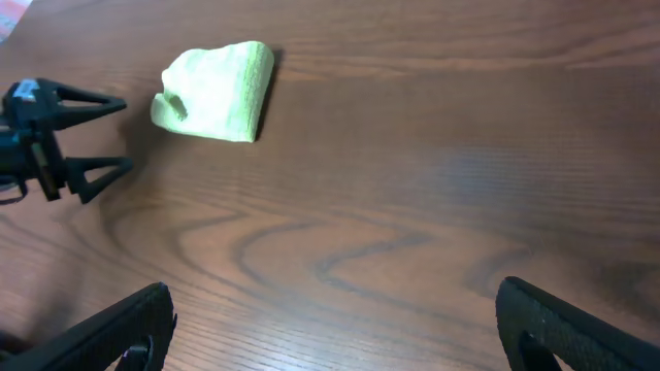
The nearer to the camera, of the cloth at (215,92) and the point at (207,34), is the cloth at (215,92).
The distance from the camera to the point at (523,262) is 0.267 m.
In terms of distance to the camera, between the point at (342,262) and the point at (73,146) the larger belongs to the point at (73,146).
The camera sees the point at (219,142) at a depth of 0.427 m.
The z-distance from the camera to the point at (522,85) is 0.323 m.
